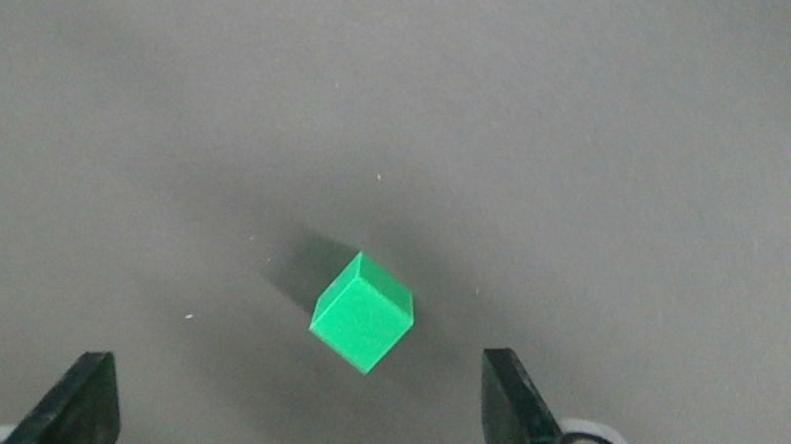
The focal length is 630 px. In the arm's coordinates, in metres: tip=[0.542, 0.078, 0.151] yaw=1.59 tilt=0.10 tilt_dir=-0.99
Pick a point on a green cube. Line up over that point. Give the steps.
Green cube: pixel (365, 310)
Where the gripper would land: (346, 238)
Gap right in the image ≈ 0.011 m
Gap up in the image ≈ -0.024 m
Image right, in the arm's axes = (cos(yaw), sin(yaw)) = (cos(1.59), sin(1.59)) = (-0.019, 1.000)
Image up, in the arm's axes = (-sin(yaw), cos(yaw)) = (-1.000, -0.019)
Move = gap right × image right + gap up × image up = 0.011 × (-0.019, 1.000) + (-0.024) × (-1.000, -0.019) = (0.024, 0.011) m
Goal = tip + move = (0.542, 0.078) + (0.024, 0.011) = (0.566, 0.089) m
Length of the move = √(0.024² + 0.011²) = 0.026 m
Lined up before moving (within 0.02 m)? 0.026 ≥ 0.02, so no
